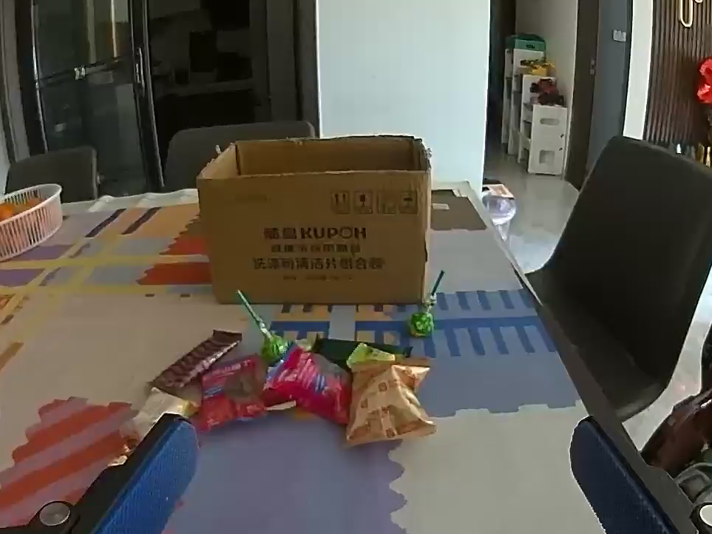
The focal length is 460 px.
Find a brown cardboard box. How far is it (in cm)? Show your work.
Location: (302, 221)
Edges: (202, 224), (429, 218)
Size in pixels = √((429 - 202)² + (224 - 218)²) = 227 px
Physical size ≈ 23.1 cm
Depth = focal length · physical size / size in pixels = 460 · 23.1 / 227 = 46.8 cm
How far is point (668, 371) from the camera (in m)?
0.660
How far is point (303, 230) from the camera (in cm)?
44.5
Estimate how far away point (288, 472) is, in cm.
29.8
